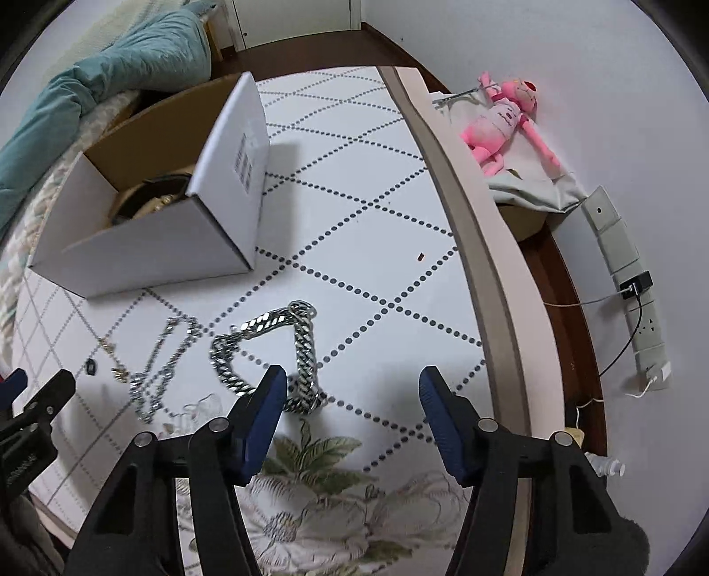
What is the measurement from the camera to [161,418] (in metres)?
0.12

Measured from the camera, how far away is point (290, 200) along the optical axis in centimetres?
16.8

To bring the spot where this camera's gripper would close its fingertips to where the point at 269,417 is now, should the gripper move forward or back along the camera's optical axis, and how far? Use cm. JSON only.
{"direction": "back", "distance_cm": 3.9}

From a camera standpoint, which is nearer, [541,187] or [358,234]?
[358,234]

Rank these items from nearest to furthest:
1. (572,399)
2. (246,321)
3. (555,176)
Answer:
(246,321)
(555,176)
(572,399)

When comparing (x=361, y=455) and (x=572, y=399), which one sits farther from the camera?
(x=572, y=399)

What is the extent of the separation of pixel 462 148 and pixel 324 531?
28.6cm

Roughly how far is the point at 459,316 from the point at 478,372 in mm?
33

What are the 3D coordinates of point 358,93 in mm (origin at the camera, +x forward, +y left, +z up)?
(213, -6, 204)

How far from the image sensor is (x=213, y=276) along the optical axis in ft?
0.49

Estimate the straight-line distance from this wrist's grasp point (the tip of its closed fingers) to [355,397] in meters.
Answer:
0.01

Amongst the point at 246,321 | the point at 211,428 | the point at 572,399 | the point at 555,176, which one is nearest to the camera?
the point at 211,428

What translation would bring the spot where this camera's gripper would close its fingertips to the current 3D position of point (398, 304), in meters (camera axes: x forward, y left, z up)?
(0.015, -0.023, 0.035)

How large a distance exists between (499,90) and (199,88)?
0.68 metres

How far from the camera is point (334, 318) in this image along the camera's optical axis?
0.14 m

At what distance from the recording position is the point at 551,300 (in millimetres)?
588

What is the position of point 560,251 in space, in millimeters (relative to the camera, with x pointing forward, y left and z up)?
(543, -531, 127)

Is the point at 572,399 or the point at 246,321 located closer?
the point at 246,321

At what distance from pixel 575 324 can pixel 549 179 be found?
1.194ft

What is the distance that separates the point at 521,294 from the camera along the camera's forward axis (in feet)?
0.48

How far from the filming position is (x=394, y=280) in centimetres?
14.9

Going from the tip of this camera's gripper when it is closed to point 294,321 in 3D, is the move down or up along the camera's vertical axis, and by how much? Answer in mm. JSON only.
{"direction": "up", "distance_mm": 26}

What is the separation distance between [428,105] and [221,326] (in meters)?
0.27

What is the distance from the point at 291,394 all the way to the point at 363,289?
67 millimetres

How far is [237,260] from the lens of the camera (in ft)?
0.45

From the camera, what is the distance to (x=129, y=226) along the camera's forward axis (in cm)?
8.9

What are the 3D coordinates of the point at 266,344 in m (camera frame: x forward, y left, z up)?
(0.139, 0.045, -0.023)
